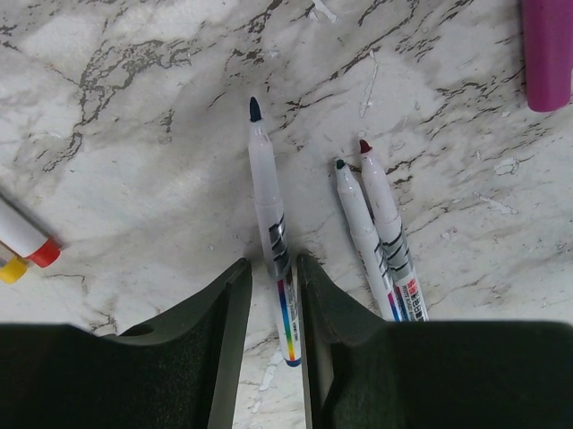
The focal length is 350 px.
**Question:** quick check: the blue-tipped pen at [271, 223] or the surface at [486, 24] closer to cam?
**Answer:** the surface at [486, 24]

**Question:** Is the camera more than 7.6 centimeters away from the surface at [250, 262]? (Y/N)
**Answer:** Y

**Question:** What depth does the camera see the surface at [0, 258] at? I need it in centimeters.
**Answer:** 13.2 centimeters

